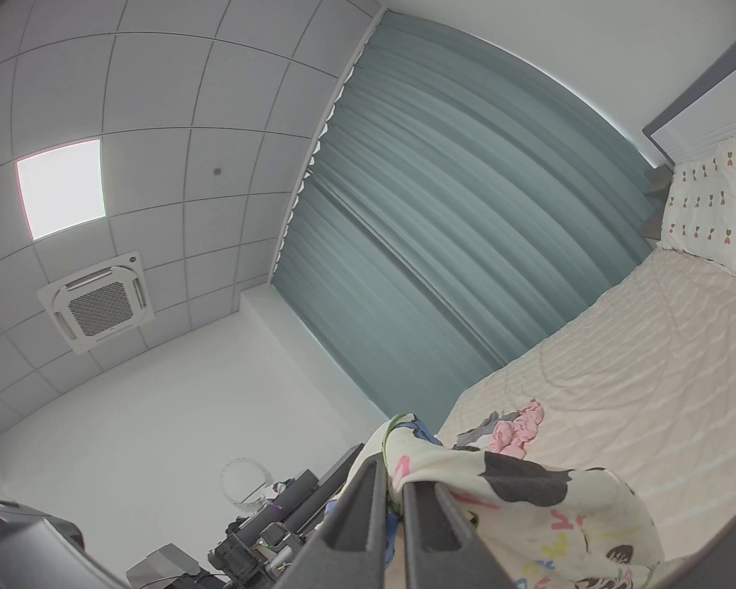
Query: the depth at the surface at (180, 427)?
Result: 6.8 ft
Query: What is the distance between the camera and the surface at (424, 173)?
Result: 5.7 ft
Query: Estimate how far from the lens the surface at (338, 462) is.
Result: 8.0 ft
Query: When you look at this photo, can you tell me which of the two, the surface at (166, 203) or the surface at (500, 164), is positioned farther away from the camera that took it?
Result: the surface at (166, 203)
